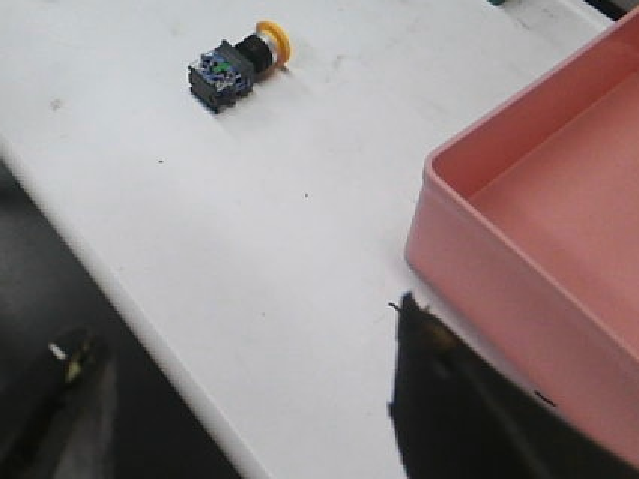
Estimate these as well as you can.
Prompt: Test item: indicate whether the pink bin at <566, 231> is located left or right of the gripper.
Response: right

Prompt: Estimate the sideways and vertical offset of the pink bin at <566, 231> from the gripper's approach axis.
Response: right by 21.6 centimetres; down by 14.2 centimetres

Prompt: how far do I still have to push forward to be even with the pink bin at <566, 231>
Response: 35.9 centimetres

